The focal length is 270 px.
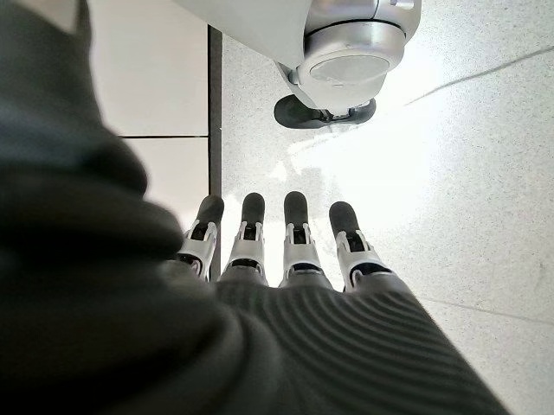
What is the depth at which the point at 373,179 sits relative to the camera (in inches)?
20.76

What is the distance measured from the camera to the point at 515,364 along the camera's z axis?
0.518m

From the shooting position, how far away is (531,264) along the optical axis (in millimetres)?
492

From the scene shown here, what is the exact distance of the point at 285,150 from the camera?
22.08 inches

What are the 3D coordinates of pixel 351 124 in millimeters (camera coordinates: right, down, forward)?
(175, -128, 523)

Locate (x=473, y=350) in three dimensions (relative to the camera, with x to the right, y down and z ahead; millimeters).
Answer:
(406, 303, 533)

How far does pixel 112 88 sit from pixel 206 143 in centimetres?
22.0

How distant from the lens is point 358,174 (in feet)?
1.746

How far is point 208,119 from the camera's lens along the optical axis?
55.3 centimetres

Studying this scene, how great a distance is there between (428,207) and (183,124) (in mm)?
474

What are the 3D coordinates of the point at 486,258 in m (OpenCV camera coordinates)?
(0.408, 0.121, 0.504)

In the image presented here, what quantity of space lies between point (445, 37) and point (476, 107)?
0.129m

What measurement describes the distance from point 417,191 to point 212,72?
45.7 cm

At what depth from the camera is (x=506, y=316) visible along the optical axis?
510 mm

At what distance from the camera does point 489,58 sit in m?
0.464

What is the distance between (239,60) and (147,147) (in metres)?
0.279

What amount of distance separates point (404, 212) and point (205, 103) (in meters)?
0.437

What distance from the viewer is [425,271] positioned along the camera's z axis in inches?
20.79
